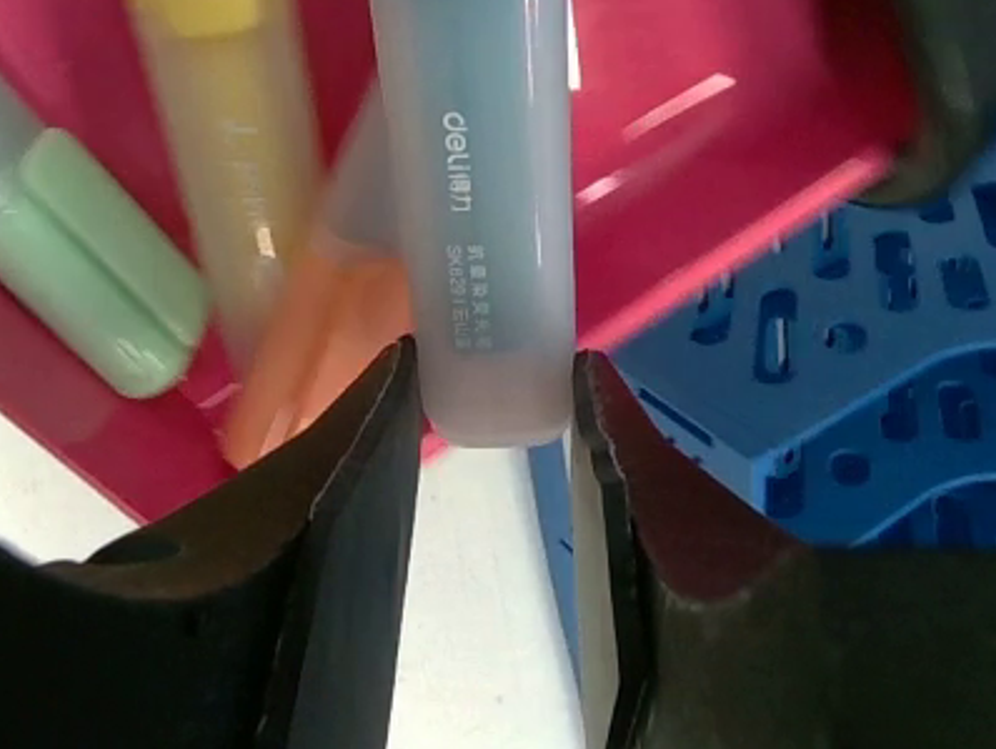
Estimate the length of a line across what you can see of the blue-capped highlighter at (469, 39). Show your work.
Real span ≈ 2.3 cm
Endpoints: (376, 42), (563, 38)
Apparent span = sqrt((563 - 376)^2 + (42 - 38)^2) = 187 px
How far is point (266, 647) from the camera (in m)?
0.061
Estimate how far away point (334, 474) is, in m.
0.092
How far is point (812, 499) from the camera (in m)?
0.303
